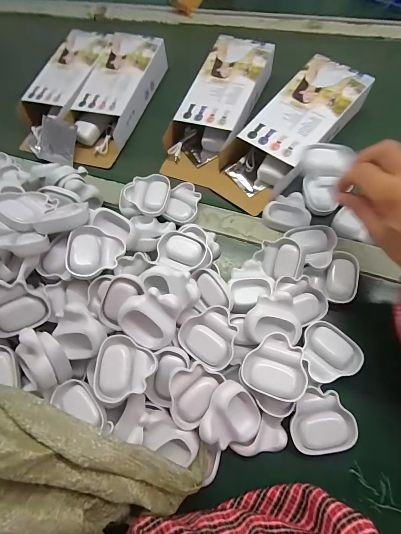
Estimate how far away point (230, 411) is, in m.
0.280
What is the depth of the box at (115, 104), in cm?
51.3
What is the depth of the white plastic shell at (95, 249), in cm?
33.2
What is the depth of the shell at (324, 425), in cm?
30.0
